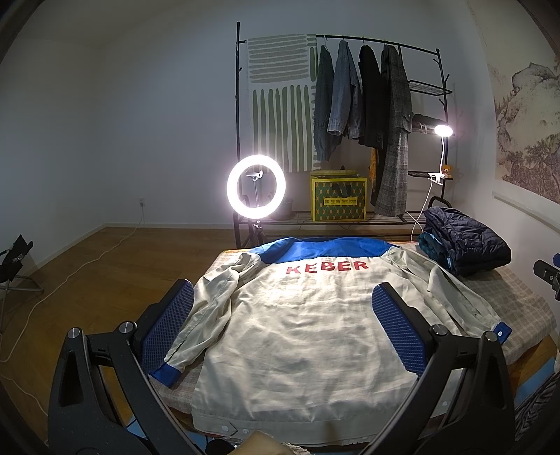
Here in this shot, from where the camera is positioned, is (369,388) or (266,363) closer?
(369,388)

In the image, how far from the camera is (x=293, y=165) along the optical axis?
4.310 ft

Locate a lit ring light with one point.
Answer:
[256, 187]

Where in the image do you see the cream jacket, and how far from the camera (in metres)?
[297,325], 0.449 metres

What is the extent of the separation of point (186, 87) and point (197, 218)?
3.923 feet

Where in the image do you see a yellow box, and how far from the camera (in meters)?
(337, 199), 1.286 meters

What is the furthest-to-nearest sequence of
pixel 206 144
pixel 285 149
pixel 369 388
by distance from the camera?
1. pixel 206 144
2. pixel 285 149
3. pixel 369 388

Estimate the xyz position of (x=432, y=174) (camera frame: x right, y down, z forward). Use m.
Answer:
(0.965, -0.309, 1.114)

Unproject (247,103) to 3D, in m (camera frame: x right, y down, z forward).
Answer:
(-0.214, -0.749, 1.201)

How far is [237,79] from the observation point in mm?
1127

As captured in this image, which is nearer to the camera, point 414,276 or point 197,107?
point 414,276

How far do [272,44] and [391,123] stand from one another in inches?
33.62

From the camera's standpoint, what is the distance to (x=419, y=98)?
48.77 inches

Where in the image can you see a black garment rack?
[374, 40]

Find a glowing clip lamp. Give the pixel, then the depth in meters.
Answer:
[443,131], 0.878 meters

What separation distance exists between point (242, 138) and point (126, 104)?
153.9 centimetres

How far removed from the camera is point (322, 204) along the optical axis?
1.308 m

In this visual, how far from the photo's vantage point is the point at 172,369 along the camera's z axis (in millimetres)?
333

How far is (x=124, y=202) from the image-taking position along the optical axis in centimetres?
199.8

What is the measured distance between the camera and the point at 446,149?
1.140 meters

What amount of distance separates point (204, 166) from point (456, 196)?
2.247 meters

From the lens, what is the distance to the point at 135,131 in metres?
1.660
